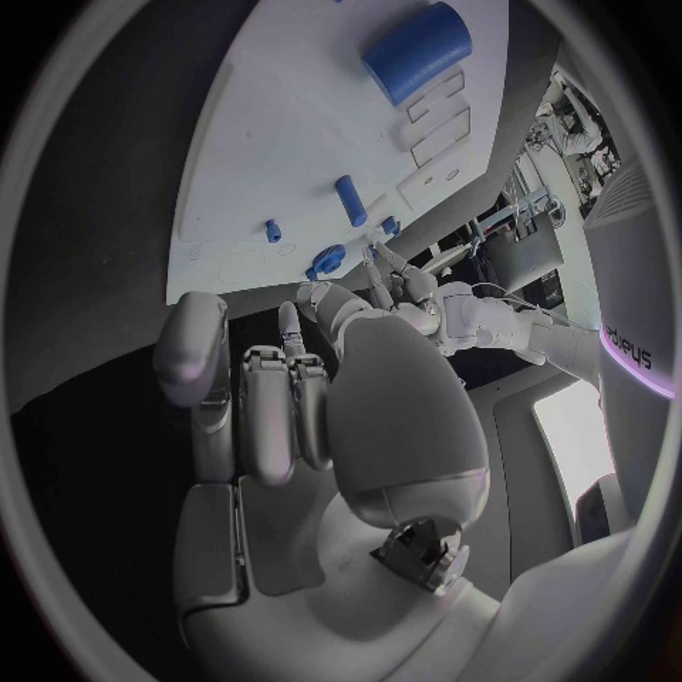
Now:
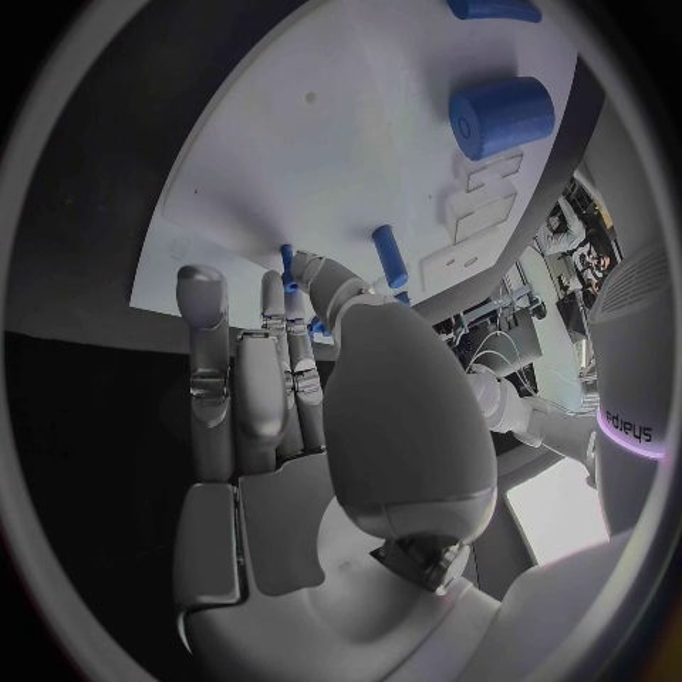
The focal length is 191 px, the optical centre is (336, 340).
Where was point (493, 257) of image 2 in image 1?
[482, 165]
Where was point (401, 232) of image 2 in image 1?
[362, 174]
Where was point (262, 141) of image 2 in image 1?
[228, 173]
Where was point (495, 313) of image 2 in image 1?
[512, 218]
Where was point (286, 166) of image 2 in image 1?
[250, 178]
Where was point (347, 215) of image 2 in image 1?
[307, 183]
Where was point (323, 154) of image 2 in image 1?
[272, 158]
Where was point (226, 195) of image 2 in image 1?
[218, 212]
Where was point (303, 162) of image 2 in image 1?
[260, 170]
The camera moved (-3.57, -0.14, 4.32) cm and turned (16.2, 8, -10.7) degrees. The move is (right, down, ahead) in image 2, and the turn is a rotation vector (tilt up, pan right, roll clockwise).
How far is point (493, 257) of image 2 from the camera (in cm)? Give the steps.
In image 1: (482, 165)
Lens distortion: too large to triangulate
Estimated depth ≈ 26.4 cm
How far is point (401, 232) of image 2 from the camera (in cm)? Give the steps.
In image 1: (362, 174)
Lens distortion: too large to triangulate
Estimated depth ≈ 14.7 cm
